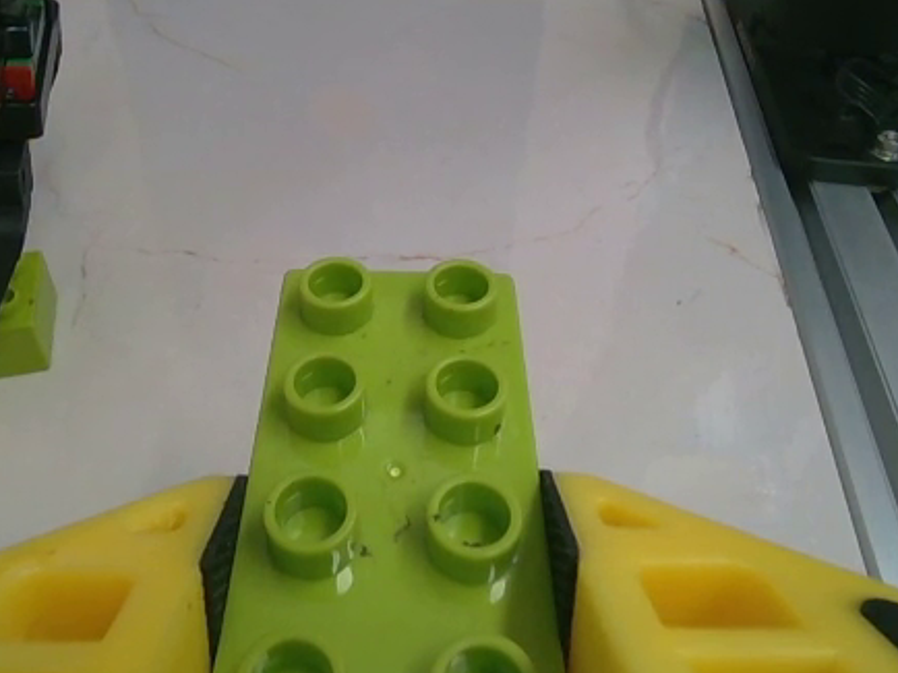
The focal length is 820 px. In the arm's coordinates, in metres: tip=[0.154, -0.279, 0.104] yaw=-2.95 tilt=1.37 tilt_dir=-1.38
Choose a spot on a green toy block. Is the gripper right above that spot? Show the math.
Green toy block: pixel (394, 591)
Going straight down, the gripper lands at: (393, 521)
Gap right in the picture ~ 0.000 m
Gap up in the picture ~ -0.013 m
Picture right, in the arm's axes = (cos(yaw), sin(yaw)) = (cos(-2.95), sin(-2.95)) = (-0.982, -0.190)
Picture up, in the arm's axes = (-sin(yaw), cos(yaw)) = (0.190, -0.982)
Move = gap right * picture right + gap up * picture up = 0.000 * (-0.982, -0.190) + (-0.013) * (0.190, -0.982) = (-0.002, 0.013) m
Goal = tip + move = (0.154, -0.279) + (-0.002, 0.013) = (0.152, -0.266) m
Length of the move = sqrt((-0.002)**2 + 0.013**2) = 0.013 m
Lined up (within 0.02 m)? 0.013 < 0.02, so yes
